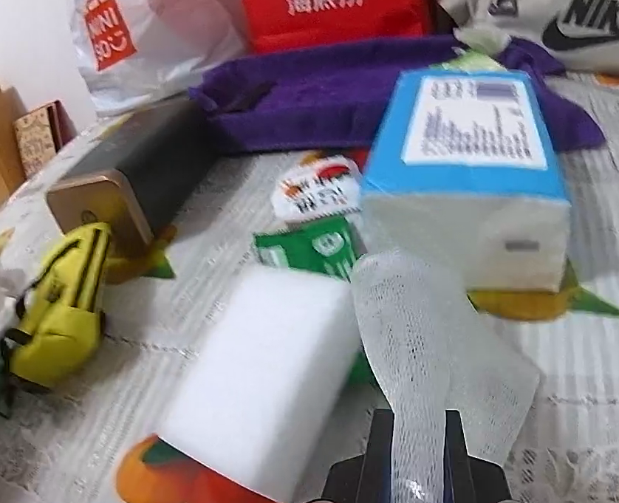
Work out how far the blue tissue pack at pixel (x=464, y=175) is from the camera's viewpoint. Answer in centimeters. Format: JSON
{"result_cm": 18.0}

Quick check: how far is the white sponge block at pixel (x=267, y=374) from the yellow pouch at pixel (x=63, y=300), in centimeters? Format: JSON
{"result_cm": 15.1}

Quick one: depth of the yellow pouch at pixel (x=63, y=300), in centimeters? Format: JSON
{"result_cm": 23.0}

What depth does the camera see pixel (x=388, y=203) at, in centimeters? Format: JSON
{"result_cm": 18.7}

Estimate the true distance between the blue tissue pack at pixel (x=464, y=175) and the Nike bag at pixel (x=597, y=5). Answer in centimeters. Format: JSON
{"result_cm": 37.8}

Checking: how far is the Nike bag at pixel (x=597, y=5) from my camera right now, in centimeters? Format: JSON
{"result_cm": 36.4}

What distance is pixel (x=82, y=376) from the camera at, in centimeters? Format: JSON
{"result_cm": 22.5}

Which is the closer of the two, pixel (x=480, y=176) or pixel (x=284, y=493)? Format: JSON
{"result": "pixel (x=284, y=493)"}

